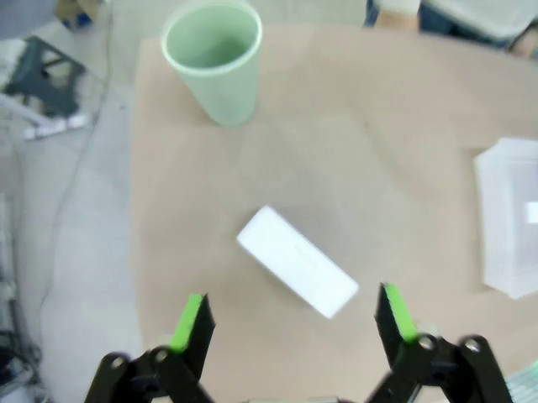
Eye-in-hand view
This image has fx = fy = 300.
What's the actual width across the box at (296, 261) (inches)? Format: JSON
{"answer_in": 2.0}

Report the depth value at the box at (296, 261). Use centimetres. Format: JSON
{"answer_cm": 30.6}

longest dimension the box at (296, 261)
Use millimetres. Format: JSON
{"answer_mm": 134}

